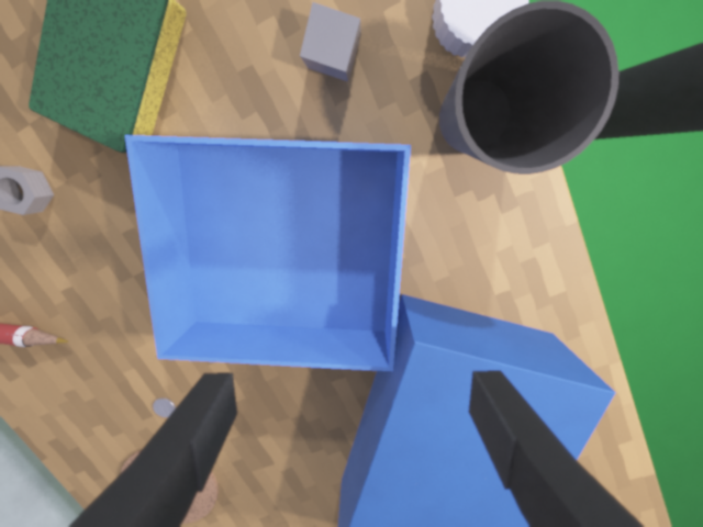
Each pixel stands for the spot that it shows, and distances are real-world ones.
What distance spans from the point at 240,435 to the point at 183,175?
0.810 feet

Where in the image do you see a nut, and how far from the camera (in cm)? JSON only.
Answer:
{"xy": [32, 189], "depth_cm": 26.1}

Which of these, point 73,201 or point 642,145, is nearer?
point 73,201

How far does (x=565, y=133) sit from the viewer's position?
182 mm

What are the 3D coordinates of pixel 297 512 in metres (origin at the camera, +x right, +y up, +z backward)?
(-0.057, -0.261, -0.365)

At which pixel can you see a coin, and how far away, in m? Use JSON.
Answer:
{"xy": [164, 406], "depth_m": 0.331}

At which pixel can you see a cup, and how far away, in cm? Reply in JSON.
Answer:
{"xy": [533, 89], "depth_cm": 21.1}

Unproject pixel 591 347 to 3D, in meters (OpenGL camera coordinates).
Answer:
(0.204, -0.072, -0.297)

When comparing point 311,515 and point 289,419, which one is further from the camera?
point 311,515

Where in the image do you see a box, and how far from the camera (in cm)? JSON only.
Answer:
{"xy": [433, 430], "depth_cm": 23.3}

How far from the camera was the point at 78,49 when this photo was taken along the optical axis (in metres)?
0.22

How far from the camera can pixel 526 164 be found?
0.18 metres

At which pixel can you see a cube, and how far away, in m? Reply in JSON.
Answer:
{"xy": [331, 42], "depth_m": 0.213}

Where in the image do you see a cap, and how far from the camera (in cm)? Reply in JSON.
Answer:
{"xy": [467, 21], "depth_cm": 20.9}

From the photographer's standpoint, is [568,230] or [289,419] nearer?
[568,230]

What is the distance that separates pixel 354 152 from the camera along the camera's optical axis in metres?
0.26

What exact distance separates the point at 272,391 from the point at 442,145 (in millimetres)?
257

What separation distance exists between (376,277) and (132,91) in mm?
212

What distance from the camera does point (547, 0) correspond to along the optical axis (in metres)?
0.15

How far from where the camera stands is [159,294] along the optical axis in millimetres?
246

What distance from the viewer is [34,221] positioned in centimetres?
28.5

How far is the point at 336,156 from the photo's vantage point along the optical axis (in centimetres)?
25.8

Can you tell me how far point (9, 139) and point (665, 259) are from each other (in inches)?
54.50
